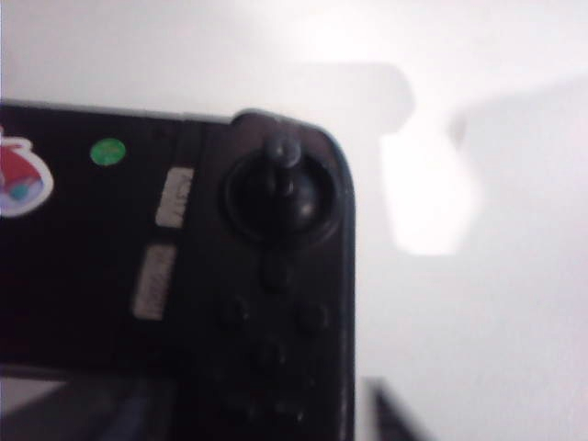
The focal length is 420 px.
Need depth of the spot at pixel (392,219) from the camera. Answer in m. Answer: 0.154
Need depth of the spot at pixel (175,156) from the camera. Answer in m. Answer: 0.127
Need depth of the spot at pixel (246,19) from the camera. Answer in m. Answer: 0.200
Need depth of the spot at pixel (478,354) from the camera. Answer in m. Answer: 0.132
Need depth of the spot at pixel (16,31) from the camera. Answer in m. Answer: 0.191
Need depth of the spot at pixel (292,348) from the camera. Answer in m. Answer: 0.093
